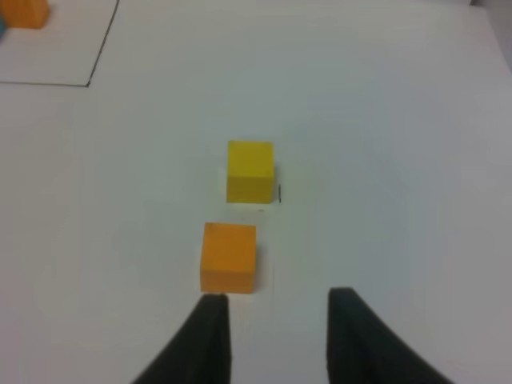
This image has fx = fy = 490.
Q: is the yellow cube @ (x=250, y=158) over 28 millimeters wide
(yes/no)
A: yes
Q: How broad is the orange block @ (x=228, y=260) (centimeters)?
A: 3.9
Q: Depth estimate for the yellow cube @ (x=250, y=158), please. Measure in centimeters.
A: 42.6
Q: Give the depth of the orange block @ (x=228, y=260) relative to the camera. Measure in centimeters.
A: 36.1
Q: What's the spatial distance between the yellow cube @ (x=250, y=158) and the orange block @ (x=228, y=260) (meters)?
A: 0.105
